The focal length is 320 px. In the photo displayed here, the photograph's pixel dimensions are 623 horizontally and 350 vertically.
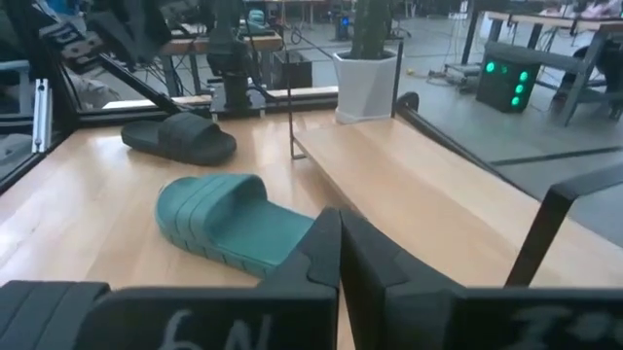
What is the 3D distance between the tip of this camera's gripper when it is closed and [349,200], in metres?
0.259

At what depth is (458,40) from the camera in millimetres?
4385

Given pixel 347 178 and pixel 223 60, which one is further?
pixel 223 60

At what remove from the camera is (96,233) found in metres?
0.392

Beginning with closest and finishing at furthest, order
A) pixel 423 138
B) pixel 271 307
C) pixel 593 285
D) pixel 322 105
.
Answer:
pixel 271 307
pixel 593 285
pixel 423 138
pixel 322 105

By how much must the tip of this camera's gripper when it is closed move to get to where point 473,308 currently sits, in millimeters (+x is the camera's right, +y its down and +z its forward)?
(7, -3, -74)

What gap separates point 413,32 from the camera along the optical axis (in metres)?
4.662

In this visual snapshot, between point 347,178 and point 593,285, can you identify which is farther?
point 347,178

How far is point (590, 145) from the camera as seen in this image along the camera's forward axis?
2592 millimetres

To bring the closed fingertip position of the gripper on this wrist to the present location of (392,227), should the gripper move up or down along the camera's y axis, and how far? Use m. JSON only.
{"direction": "down", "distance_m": 0.037}

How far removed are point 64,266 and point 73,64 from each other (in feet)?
0.781

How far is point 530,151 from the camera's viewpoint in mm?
2526

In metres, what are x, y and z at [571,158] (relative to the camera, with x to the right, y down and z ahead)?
(1.998, -0.108, 2.405)

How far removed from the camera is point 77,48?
371mm

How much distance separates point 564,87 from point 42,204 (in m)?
4.097

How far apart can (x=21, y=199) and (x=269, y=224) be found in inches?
15.26

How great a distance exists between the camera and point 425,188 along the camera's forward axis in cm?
38.2

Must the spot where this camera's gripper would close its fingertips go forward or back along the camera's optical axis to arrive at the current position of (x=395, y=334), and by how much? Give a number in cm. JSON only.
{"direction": "back", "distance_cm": 5.3}

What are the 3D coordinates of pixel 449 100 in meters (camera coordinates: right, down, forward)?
(1.560, -0.828, 3.590)

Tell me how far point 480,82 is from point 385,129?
11.770 feet

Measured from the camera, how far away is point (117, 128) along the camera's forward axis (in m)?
0.686

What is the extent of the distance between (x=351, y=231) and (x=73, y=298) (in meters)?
0.262

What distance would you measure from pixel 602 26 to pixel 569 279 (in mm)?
3412

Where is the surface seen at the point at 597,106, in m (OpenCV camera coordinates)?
(3.041, -0.711, 3.336)

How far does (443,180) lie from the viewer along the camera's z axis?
39.7 cm

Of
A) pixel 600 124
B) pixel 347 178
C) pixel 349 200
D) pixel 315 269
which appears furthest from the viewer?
pixel 600 124
